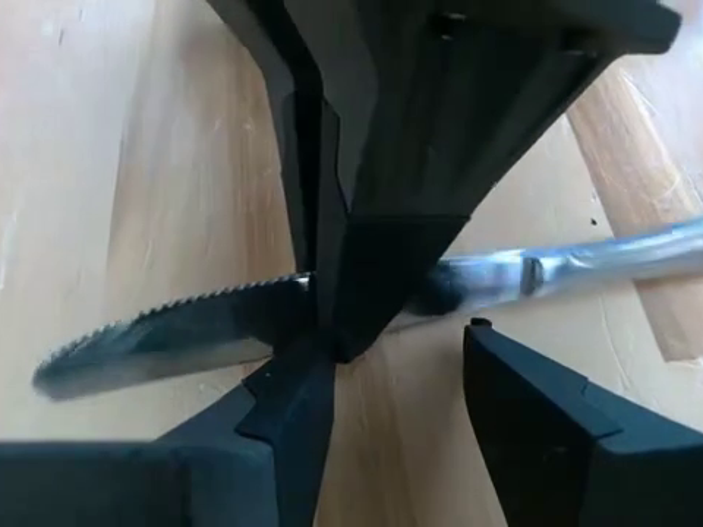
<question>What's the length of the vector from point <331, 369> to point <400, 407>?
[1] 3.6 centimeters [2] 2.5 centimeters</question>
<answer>[2]</answer>
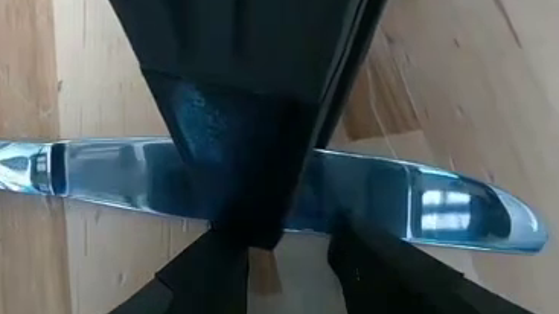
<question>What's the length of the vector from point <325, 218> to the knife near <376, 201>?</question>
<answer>1.2 centimeters</answer>
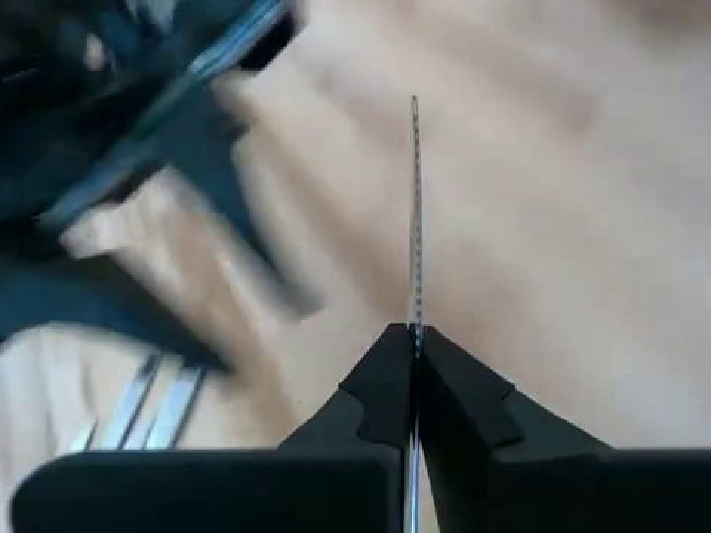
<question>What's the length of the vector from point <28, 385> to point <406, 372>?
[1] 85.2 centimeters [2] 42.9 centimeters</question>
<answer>[2]</answer>
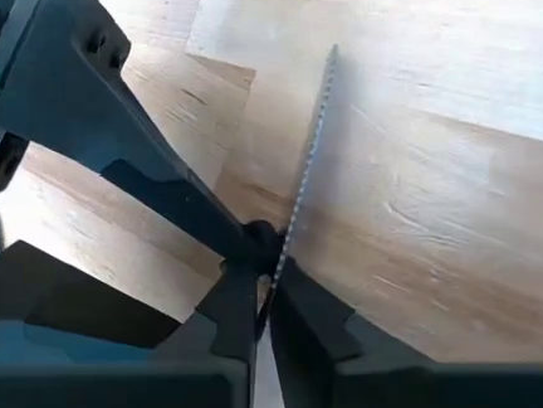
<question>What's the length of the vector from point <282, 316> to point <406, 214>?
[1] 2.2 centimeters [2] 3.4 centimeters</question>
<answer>[2]</answer>
